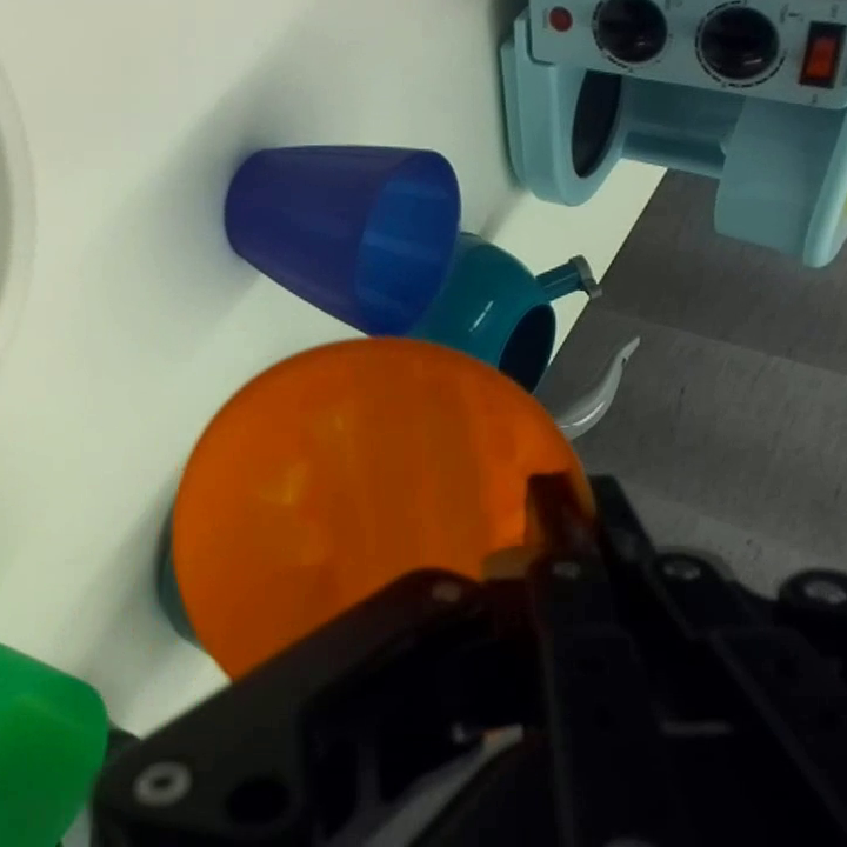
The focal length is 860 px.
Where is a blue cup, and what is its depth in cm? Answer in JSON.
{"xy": [342, 213], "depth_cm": 32.5}
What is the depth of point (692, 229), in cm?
116.6
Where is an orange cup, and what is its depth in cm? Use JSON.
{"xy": [369, 457], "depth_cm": 17.8}
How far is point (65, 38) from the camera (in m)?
0.277
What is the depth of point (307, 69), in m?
0.381
